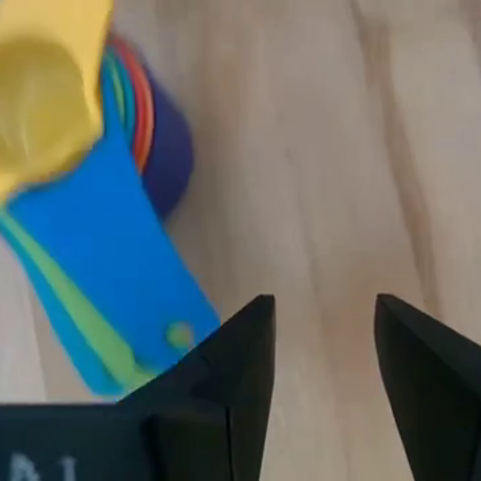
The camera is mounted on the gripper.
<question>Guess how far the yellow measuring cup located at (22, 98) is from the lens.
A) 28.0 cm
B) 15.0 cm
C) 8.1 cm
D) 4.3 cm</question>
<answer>B</answer>
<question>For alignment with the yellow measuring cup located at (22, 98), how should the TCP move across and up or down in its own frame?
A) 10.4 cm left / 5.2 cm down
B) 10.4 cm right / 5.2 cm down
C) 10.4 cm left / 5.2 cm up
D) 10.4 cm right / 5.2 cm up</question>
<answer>C</answer>
